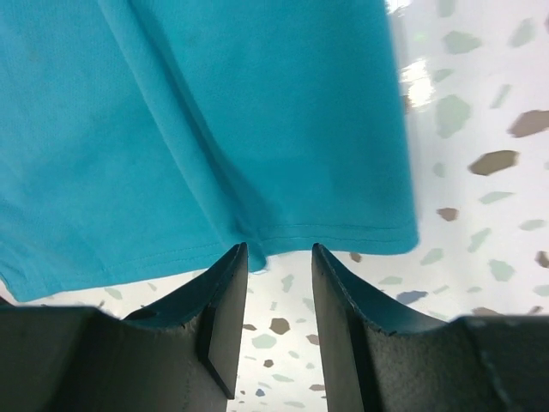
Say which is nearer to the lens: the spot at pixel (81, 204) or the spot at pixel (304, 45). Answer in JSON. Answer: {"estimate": "spot at pixel (304, 45)"}
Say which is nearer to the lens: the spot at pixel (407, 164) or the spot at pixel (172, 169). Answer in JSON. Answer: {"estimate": "spot at pixel (407, 164)"}
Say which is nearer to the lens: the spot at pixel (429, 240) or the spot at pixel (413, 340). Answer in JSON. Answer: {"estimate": "spot at pixel (413, 340)"}
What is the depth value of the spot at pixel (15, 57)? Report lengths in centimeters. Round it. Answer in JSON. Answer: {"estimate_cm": 16}
